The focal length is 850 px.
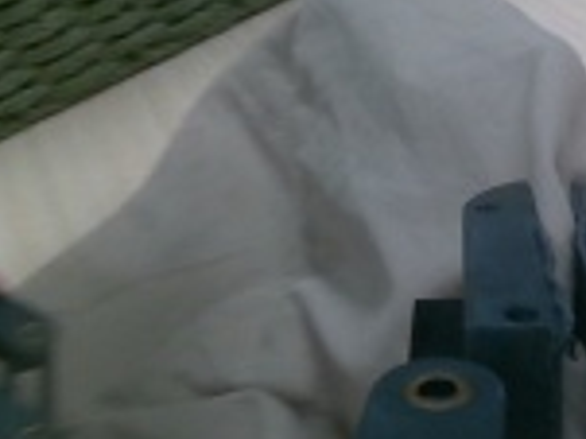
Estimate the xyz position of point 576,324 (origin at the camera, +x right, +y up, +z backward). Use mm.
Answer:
(32, -12, -92)

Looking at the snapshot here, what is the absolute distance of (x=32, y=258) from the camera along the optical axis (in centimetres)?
31.8

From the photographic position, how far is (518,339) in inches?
3.03

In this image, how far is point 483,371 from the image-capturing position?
0.071 metres

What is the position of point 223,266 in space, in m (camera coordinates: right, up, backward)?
(-0.016, -0.011, -0.216)

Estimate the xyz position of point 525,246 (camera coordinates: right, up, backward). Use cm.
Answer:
(2.6, -0.3, -9.1)

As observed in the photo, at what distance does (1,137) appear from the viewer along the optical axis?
14.60 inches

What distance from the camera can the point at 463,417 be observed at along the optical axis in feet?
0.216

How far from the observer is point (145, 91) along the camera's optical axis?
1.207 feet

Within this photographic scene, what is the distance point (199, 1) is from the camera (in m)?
0.365

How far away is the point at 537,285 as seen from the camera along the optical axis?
3.28 inches

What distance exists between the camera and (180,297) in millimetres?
219
